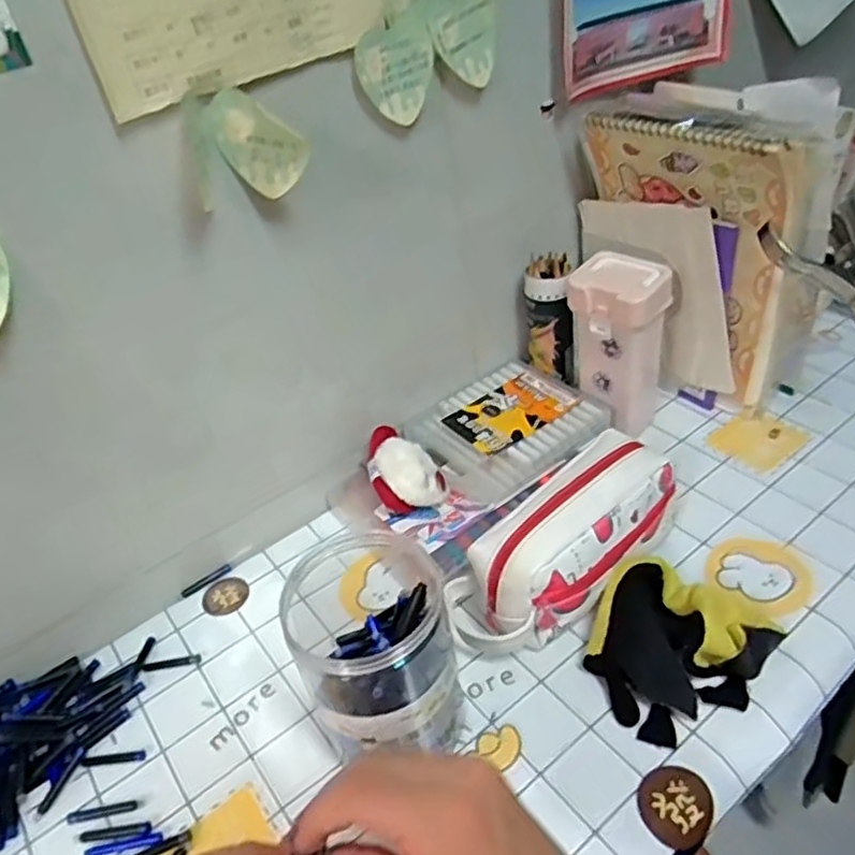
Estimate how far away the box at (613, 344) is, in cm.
68.7
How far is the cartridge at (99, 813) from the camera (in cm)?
48.1
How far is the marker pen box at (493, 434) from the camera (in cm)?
70.6
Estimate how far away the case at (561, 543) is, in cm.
56.2
